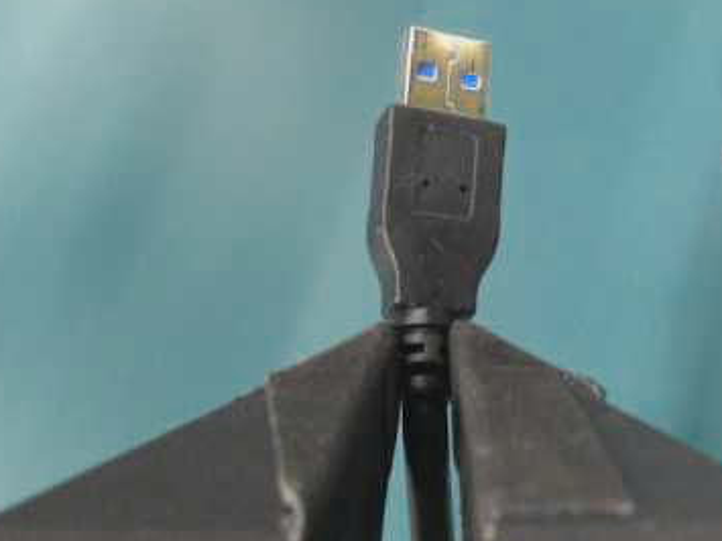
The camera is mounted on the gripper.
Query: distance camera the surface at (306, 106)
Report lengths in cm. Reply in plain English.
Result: The surface at (306, 106) sits 25.2 cm from the camera.
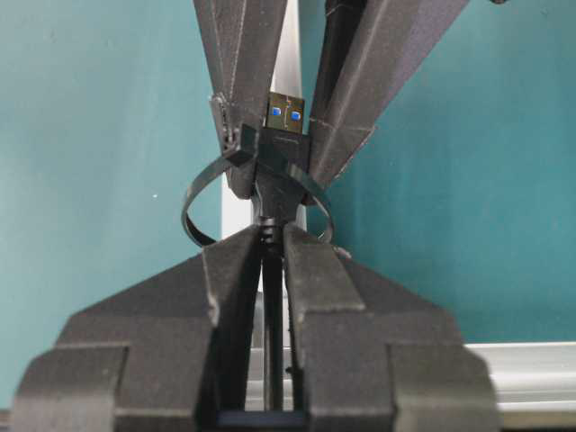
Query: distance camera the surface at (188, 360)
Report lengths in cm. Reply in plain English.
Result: The surface at (188, 360) sits 7.0 cm from the camera.
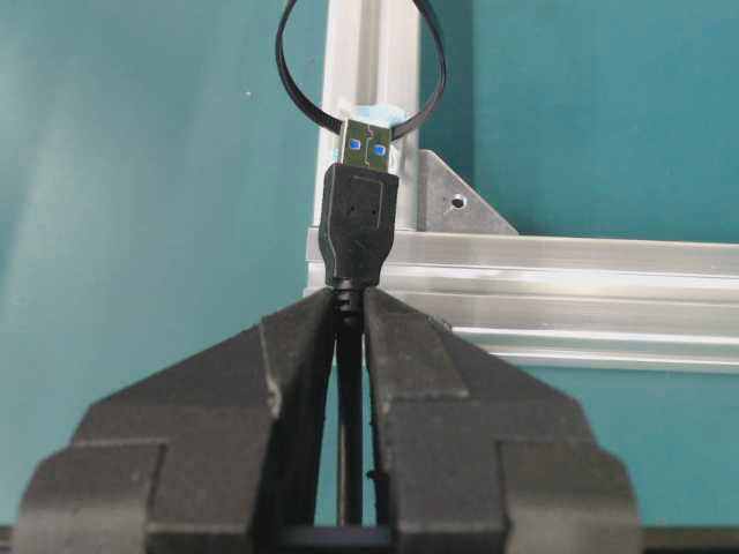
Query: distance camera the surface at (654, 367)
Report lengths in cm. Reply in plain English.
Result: The surface at (654, 367) sits 21.9 cm from the camera.
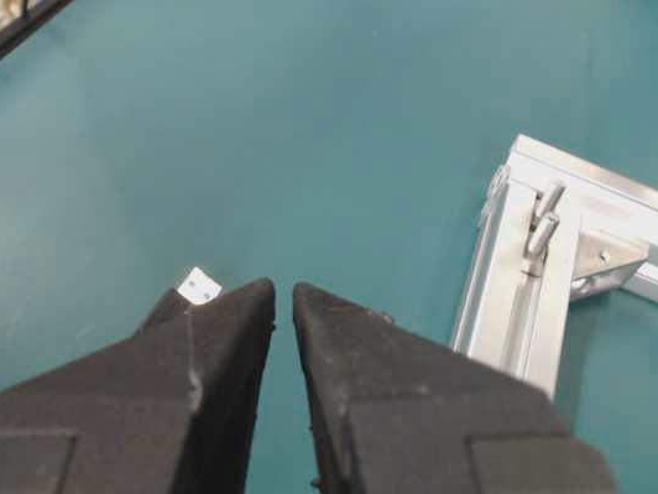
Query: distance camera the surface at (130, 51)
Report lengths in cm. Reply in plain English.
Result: The surface at (130, 51) sits 33.1 cm from the camera.
